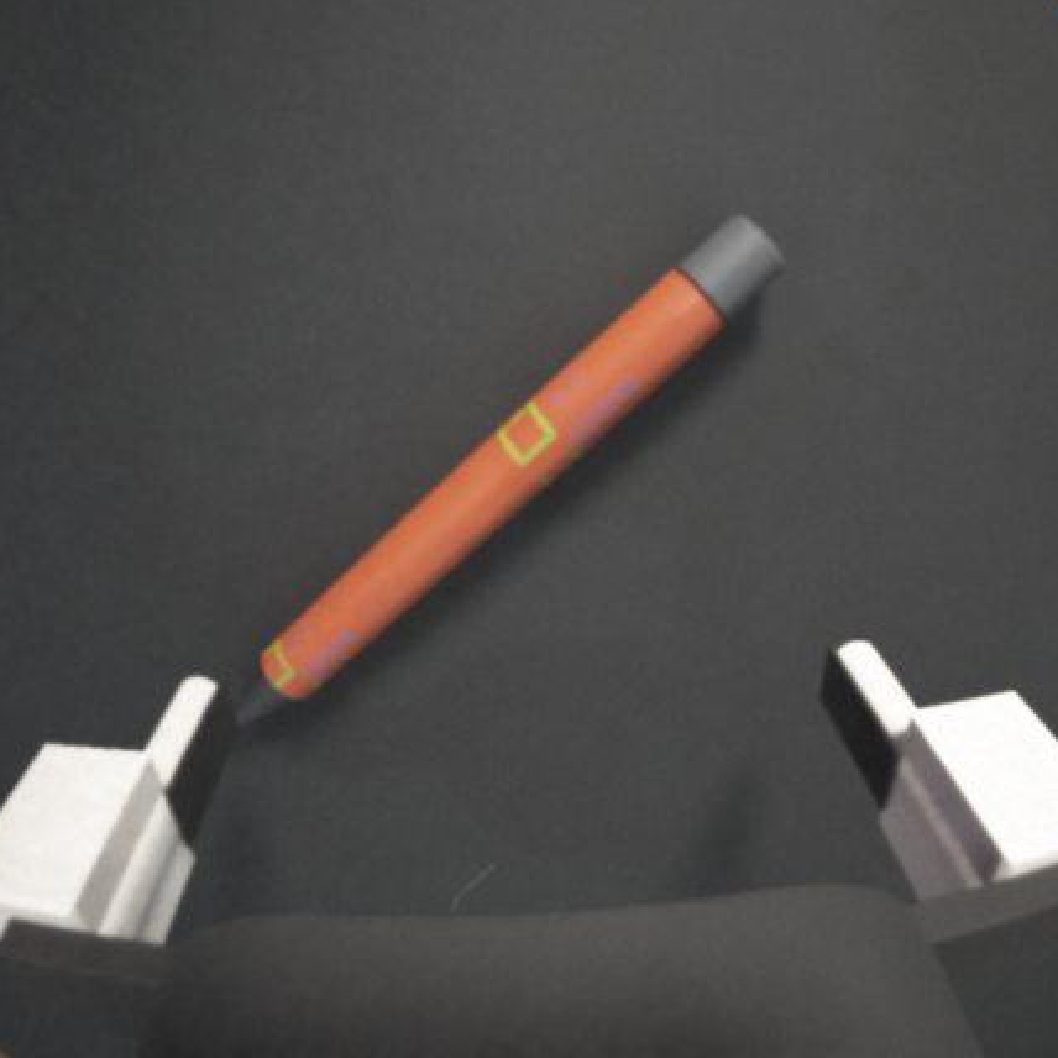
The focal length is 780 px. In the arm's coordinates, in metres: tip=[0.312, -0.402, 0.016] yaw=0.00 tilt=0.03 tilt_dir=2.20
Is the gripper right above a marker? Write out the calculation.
Marker: at (517, 461)
Where the gripper would land: (526, 609)
Offset right in the picture ≈ 0.000 m
Offset up in the picture ≈ 0.035 m
Picture right, in the arm's axes = (cos(yaw), sin(yaw)) = (cos(0.00), sin(0.00)) = (1.000, 0.000)
Picture up, in the arm's axes = (-sin(yaw), cos(yaw)) = (0.000, 1.000)
Move = offset right × picture right + offset up × picture up = 0.000 × (1.000, 0.000) + 0.035 × (0.000, 1.000) = (0.000, 0.035) m
New position = tip + move = (0.312, -0.402) + (0.000, 0.035) = (0.312, -0.367) m
Length of the move = √(0.000² + 0.035²) = 0.035 m
Lined up (within 0.02 m)? 0.035 ≥ 0.02, so no
